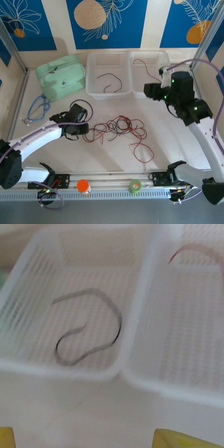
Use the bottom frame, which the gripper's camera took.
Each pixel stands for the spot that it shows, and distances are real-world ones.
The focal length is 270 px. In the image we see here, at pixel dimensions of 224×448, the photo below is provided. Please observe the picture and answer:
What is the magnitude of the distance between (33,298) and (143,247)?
24.9cm

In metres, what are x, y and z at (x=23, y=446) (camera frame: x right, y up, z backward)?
(-0.145, -0.181, -0.425)

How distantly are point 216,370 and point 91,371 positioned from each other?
0.203 meters

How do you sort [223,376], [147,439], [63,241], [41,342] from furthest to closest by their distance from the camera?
[63,241], [41,342], [223,376], [147,439]

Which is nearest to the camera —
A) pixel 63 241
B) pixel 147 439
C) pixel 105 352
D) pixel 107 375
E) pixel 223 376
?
pixel 107 375

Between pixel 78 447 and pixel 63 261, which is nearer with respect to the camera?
pixel 78 447

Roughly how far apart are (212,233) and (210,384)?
0.907 ft

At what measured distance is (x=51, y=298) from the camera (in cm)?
59.3

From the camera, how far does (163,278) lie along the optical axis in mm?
521

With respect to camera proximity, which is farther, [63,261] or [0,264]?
[0,264]

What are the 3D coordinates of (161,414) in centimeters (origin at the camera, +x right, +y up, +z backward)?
(7.5, -12.0, -42.0)

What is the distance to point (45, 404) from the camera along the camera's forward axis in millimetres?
462

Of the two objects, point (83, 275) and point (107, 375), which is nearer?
point (107, 375)

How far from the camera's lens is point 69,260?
633mm

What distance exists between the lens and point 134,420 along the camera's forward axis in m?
0.422

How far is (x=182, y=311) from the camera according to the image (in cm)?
51.4

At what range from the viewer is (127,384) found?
0.458 metres

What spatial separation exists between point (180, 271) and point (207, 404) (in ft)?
0.903

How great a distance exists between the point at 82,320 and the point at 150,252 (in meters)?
0.180

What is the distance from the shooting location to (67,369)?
372mm

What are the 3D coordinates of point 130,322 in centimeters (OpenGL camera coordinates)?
(2.6, 1.9, -39.4)

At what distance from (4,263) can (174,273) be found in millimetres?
462

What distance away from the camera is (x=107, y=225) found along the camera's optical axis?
1.815 feet
